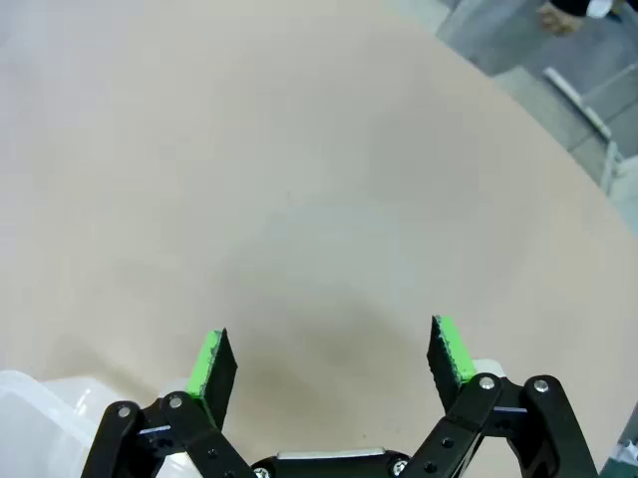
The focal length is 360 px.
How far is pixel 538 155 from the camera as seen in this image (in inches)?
11.19

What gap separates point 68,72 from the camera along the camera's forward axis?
0.774ft

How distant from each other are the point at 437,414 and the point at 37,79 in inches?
17.68

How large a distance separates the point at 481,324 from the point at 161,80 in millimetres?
317

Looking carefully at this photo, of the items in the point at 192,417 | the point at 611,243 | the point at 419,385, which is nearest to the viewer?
the point at 192,417

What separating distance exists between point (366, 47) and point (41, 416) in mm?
409

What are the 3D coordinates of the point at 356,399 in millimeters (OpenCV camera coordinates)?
(26, 110, 242)

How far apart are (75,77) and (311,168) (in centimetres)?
22.4

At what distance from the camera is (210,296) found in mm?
236

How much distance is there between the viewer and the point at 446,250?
0.262m

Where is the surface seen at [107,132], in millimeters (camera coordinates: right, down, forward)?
(-164, -88, 237)

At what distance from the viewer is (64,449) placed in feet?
0.674

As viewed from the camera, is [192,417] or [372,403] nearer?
[192,417]

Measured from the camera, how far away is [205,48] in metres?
0.253

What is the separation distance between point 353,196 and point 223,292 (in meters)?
0.112

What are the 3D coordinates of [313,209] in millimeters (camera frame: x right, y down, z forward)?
(-4, -26, 252)

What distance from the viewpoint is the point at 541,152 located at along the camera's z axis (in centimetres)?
28.5

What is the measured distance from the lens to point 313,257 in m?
0.248

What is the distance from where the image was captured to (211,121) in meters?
0.248

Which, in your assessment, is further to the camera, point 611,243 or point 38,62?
point 611,243

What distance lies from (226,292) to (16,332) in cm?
18.6

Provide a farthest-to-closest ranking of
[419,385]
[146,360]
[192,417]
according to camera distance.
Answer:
[419,385], [146,360], [192,417]

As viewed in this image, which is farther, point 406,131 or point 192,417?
point 406,131
